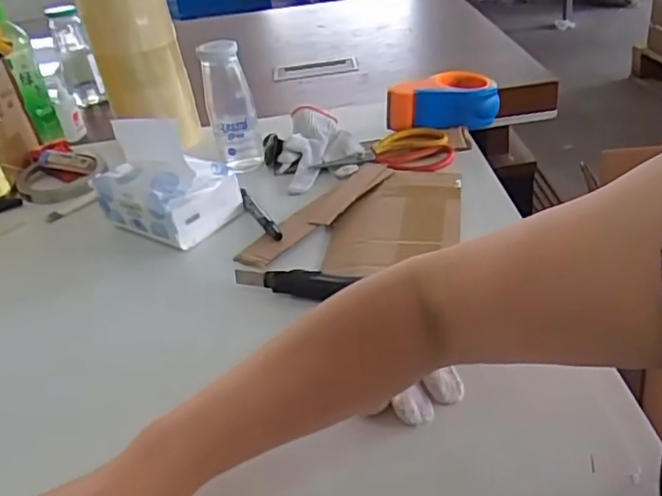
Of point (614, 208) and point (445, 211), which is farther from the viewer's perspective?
point (445, 211)

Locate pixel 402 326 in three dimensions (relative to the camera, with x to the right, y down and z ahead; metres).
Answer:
(0.046, 0.050, 0.396)

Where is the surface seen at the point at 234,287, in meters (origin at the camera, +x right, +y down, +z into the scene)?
(-0.093, 0.039, 0.621)

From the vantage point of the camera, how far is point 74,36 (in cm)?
106.1

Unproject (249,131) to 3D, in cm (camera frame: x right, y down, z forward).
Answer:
(-10.6, -15.3, 82.3)

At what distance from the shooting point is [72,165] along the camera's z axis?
887 mm

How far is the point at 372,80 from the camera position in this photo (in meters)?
1.108

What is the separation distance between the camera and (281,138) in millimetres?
881

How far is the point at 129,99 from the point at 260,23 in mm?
726

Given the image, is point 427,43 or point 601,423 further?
point 427,43

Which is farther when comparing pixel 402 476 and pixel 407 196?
pixel 407 196

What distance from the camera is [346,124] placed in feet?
2.958

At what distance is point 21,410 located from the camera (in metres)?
0.653

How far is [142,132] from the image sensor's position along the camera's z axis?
711mm

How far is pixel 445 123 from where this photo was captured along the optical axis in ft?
2.768

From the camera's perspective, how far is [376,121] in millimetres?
929

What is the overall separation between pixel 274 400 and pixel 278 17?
1.341 metres

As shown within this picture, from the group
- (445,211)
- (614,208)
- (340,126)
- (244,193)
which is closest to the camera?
(614,208)

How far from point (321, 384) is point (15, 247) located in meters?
0.515

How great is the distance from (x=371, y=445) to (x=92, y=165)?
634 millimetres

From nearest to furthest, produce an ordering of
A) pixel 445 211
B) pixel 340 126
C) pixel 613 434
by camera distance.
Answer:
pixel 613 434 < pixel 445 211 < pixel 340 126

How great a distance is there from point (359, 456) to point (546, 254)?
19.6cm

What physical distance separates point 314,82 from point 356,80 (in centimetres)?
7.9
